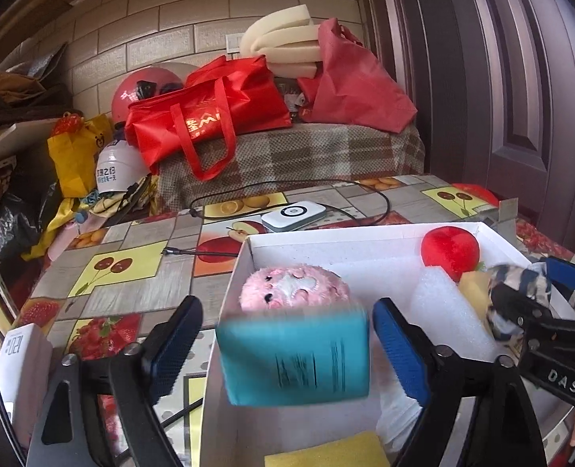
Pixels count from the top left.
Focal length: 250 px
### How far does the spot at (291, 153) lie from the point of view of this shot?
57.4 cm

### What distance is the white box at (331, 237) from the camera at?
24.1 cm

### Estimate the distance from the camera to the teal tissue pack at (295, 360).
9.6 cm

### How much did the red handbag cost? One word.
Unknown

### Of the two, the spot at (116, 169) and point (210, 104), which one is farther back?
the spot at (116, 169)

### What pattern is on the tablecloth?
Colourful patchwork squares with food pictures

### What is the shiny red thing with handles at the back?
It is a red handbag.

